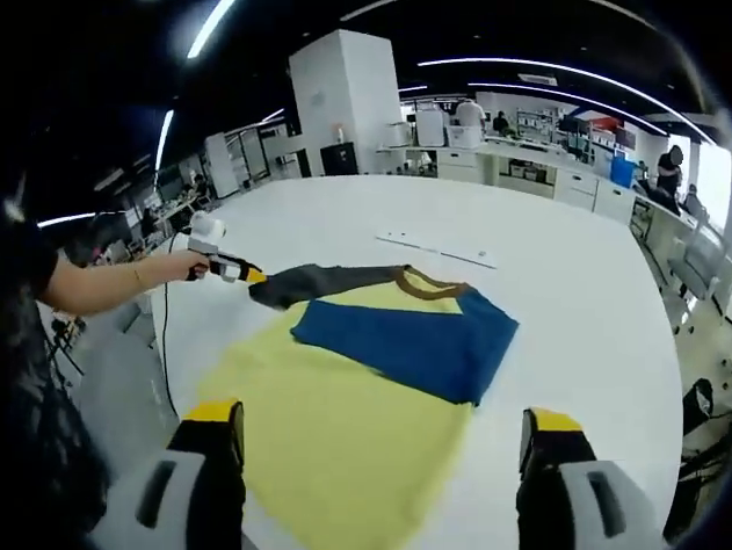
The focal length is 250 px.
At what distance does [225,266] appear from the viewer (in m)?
0.417

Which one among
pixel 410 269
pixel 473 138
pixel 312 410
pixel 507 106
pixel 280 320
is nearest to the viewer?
pixel 312 410

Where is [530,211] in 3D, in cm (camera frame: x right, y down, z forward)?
(52.1, -21.5, 63.8)

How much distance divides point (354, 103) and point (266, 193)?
175.0cm

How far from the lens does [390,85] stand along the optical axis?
8.435ft

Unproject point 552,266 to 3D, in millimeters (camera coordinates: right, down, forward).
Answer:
(387, -27, 403)

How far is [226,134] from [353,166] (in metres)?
4.617

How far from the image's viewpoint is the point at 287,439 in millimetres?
227

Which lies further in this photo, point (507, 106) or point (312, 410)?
point (507, 106)

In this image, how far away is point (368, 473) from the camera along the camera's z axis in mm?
185

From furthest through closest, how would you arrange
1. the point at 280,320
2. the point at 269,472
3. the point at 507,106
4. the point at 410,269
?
1. the point at 507,106
2. the point at 410,269
3. the point at 280,320
4. the point at 269,472

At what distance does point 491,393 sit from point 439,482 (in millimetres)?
120

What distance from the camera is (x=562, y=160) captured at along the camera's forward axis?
1.752 m

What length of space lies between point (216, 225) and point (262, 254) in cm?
26.6

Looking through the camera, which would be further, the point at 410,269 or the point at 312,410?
the point at 410,269

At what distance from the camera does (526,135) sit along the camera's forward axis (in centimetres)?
413.7

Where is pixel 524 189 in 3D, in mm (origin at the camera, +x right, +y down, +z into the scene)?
(2595, -1480, 3272)

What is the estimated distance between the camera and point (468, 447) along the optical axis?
18.9cm

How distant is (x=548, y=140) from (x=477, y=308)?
20.667 feet

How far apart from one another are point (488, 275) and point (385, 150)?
8.372 ft

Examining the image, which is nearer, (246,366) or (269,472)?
(269,472)

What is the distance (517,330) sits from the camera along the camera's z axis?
0.984 feet

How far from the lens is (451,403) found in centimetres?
23.5
